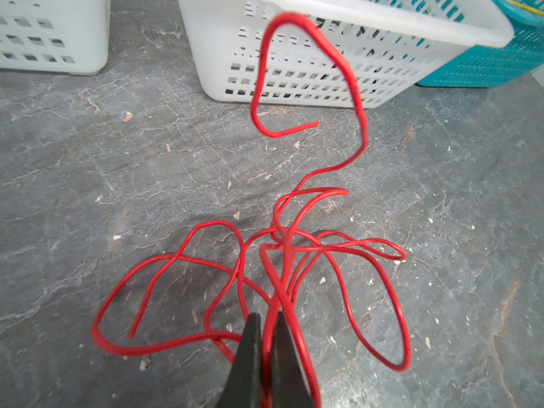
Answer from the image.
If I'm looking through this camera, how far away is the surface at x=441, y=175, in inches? about 10.1 inches
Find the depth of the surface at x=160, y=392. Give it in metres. about 0.117 metres
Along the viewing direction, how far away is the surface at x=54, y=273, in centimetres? about 12.1 centimetres
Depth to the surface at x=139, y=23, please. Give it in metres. about 0.208 metres
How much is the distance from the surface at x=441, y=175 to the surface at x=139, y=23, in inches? about 13.5 inches
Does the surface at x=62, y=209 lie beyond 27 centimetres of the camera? no
